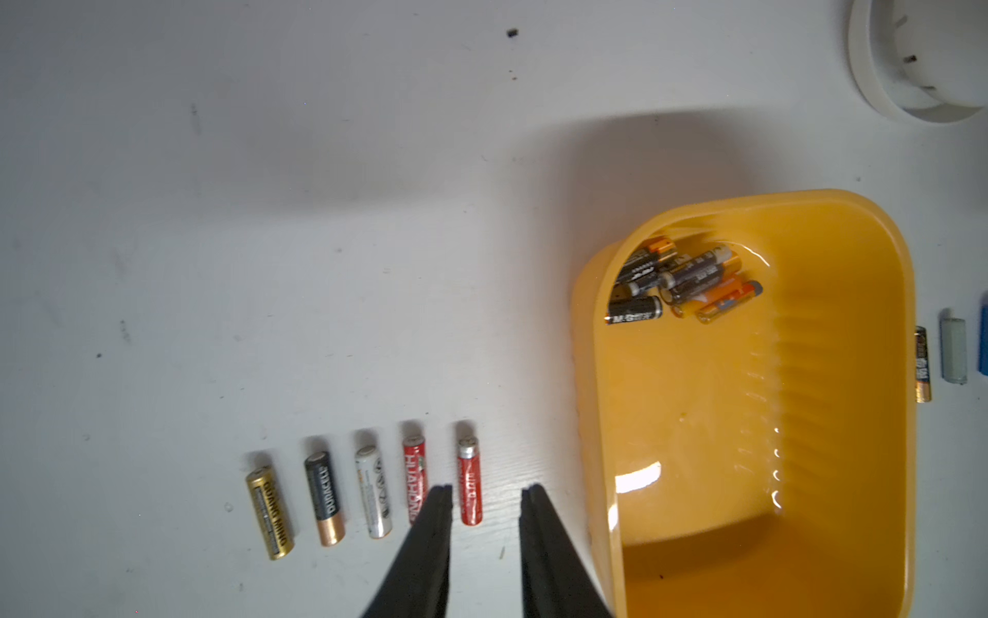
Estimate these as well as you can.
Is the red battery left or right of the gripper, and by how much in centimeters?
left 1.2 cm
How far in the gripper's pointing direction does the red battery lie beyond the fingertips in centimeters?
approximately 7.6 cm
